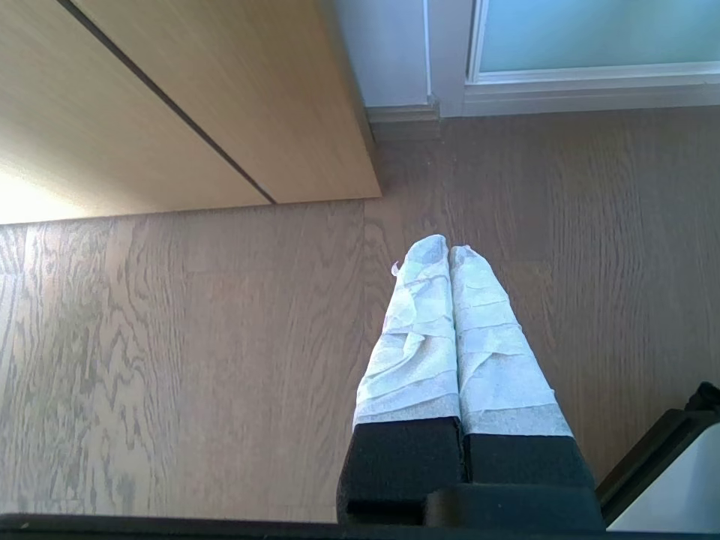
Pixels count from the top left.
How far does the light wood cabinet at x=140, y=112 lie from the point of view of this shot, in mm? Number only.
469
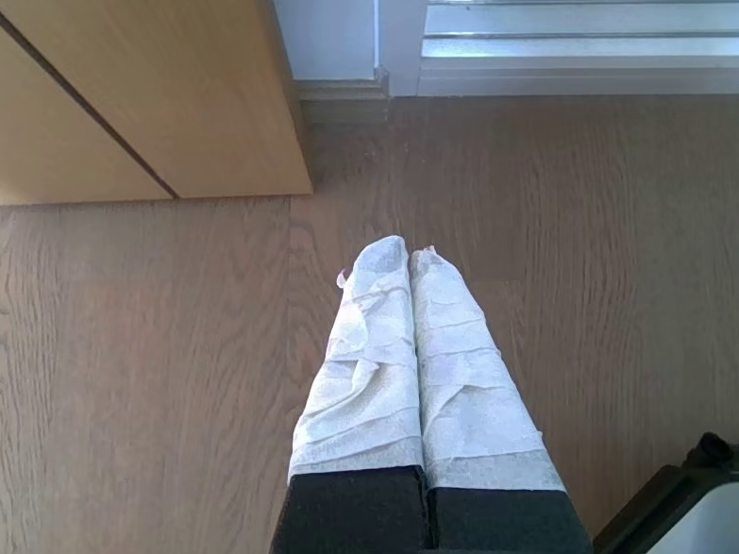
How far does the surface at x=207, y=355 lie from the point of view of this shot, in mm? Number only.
682
